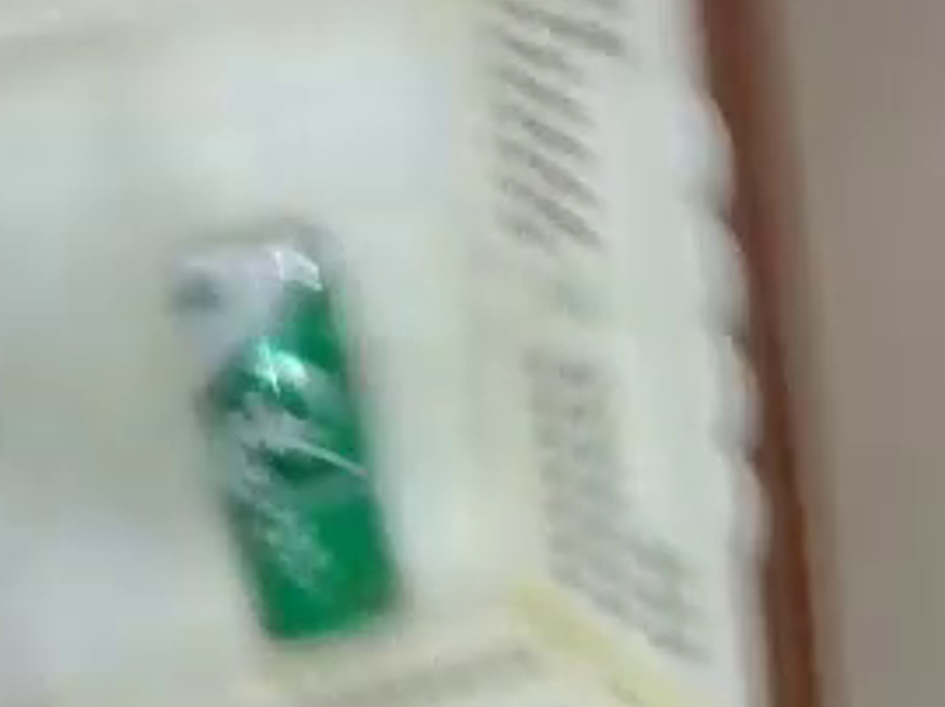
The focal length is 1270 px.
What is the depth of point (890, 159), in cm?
51.9
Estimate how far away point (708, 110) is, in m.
0.263
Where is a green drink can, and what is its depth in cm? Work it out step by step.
Location: (253, 295)
Endpoints: (211, 453), (361, 417)
Size in the image = sqrt((361 - 211)^2 + (453 - 417)^2) = 154 px
Physical size ≈ 5.1 cm
Depth = focal length * physical size / size in the image = 1270 * 5.1 / 154 = 42.1 cm
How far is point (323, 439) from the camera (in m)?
0.407
